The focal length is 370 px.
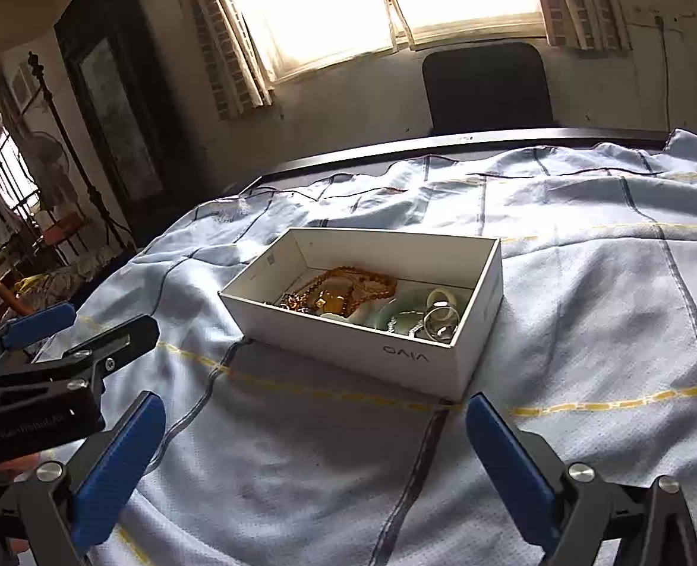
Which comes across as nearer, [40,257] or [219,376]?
[219,376]

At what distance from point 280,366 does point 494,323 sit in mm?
147

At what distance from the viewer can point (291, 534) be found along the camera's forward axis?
146 millimetres

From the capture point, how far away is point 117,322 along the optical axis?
370mm

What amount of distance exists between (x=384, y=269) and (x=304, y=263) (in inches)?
3.24

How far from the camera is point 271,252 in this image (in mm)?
300

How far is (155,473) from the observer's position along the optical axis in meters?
0.19

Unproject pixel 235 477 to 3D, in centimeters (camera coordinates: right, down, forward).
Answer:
(-6.3, 11.1, 18.1)

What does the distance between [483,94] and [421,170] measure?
0.80m

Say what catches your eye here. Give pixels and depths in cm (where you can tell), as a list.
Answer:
- white cardboard box [412, 359]: 18.2 cm
- amber bead necklace [348, 285]

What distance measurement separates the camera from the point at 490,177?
41.5cm

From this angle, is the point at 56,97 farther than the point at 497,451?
Yes

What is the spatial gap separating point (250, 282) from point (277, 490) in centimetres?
16.4

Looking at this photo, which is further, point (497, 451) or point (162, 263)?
point (162, 263)

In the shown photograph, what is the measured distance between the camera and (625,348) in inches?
6.48

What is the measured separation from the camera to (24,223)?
252.4 centimetres

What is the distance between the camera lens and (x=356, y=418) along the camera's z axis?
195mm

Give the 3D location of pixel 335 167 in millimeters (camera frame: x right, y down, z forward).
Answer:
(-21, -204, 622)
